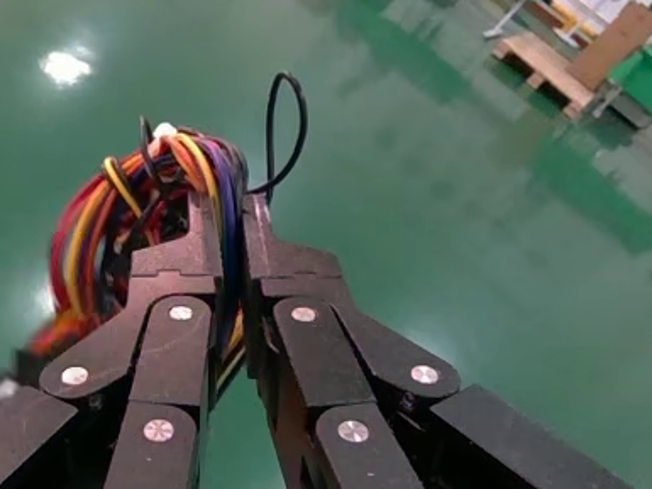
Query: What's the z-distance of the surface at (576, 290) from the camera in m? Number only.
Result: 3.60
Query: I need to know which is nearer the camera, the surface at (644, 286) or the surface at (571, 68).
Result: surface at (644, 286)
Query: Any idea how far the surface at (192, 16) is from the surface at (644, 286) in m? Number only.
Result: 2.64
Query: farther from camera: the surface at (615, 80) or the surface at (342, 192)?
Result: surface at (615, 80)
